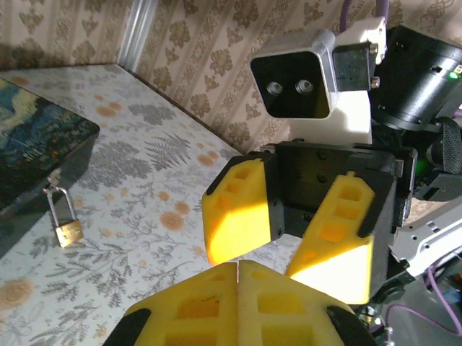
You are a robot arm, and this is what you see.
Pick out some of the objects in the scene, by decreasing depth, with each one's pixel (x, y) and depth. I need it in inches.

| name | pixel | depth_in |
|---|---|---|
| dark painted box | [39, 137] | 13.6 |
| brass padlock | [68, 233] | 13.6 |

